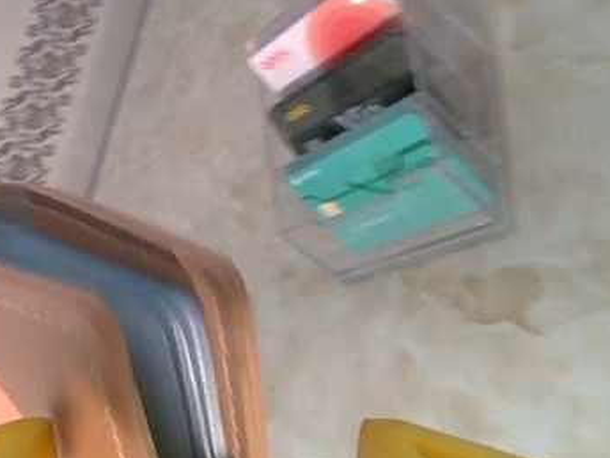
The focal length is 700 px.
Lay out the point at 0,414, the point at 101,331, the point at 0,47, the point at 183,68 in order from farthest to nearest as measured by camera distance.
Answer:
the point at 0,47, the point at 183,68, the point at 0,414, the point at 101,331

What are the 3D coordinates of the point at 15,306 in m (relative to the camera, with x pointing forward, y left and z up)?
(0.085, 0.037, -0.010)

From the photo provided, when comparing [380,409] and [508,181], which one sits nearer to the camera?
[508,181]

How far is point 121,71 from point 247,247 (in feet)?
1.356

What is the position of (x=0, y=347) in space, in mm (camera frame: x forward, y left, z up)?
(93, 42, -17)

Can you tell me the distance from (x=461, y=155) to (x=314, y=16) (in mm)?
96

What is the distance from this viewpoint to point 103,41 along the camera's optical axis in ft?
2.520

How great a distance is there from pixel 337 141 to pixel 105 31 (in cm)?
53.6

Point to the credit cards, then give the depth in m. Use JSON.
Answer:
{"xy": [373, 137], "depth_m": 0.313}

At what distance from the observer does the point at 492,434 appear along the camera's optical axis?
29.5 centimetres

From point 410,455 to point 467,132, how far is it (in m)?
0.245

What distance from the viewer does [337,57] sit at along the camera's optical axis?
338 mm

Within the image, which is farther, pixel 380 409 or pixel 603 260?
pixel 380 409

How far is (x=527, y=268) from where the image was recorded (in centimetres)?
30.1

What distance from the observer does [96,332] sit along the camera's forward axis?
0.078 m

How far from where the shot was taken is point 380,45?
12.28 inches

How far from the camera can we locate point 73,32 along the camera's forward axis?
74.7 cm

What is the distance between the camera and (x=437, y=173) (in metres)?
0.301
